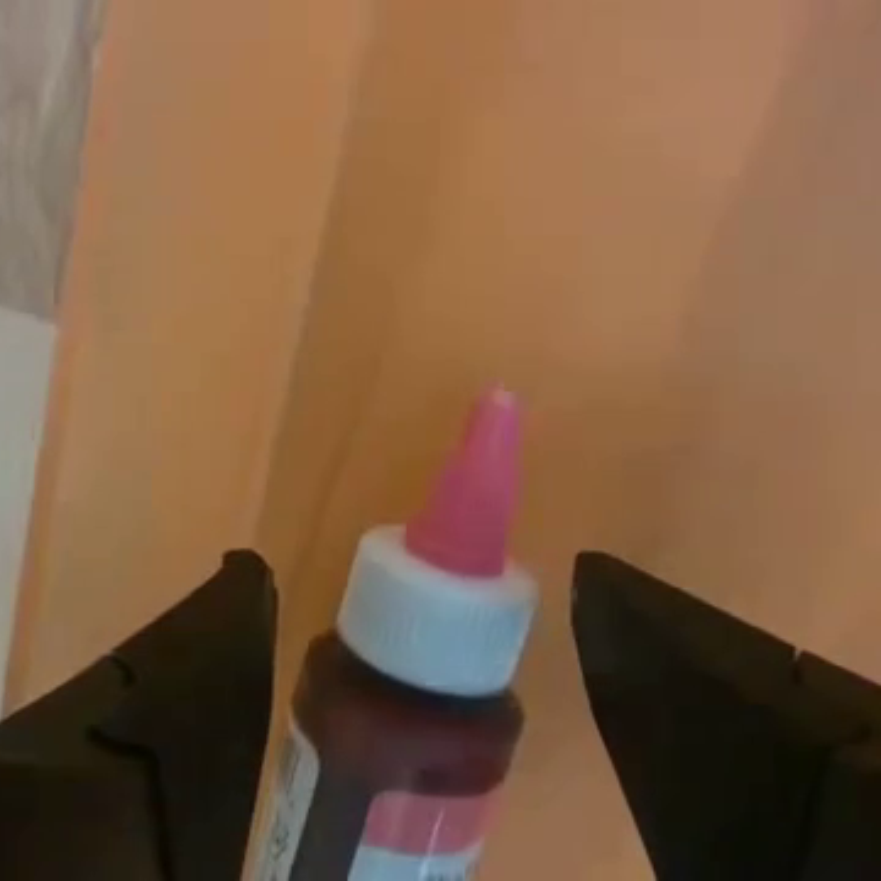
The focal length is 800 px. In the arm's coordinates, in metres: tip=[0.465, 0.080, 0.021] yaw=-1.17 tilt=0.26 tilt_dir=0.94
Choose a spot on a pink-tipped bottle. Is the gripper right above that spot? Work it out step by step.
Pink-tipped bottle: at (419, 661)
Where the gripper would land: (426, 581)
Offset right in the picture ≈ -0.001 m
Offset up in the picture ≈ -0.010 m
Picture right, in the arm's axes = (cos(yaw), sin(yaw)) = (cos(-1.17), sin(-1.17)) = (0.390, -0.921)
Picture up, in the arm's axes = (-sin(yaw), cos(yaw)) = (0.921, 0.390)
Move = offset right × picture right + offset up × picture up = -0.001 × (0.390, -0.921) + (-0.010) × (0.921, 0.390) = (-0.010, -0.003) m
Goal = tip + move = (0.465, 0.080) + (-0.010, -0.003) = (0.455, 0.077) m
Length of the move = √((-0.010)² + (-0.003)²) = 0.010 m
Lined up (within 0.02 m)? 0.010 < 0.02, so yes
